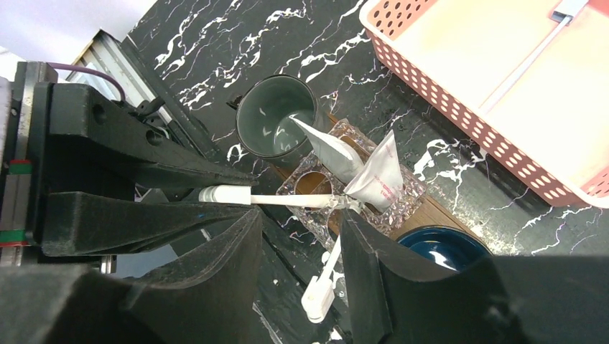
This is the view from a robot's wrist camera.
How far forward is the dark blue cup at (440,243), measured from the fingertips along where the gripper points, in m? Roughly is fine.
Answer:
around 0.04 m
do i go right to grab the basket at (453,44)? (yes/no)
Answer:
yes
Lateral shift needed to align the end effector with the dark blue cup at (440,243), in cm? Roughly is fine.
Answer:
13 cm to the right
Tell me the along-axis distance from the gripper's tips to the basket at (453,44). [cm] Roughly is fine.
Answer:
around 28 cm
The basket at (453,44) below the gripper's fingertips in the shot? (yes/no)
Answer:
no
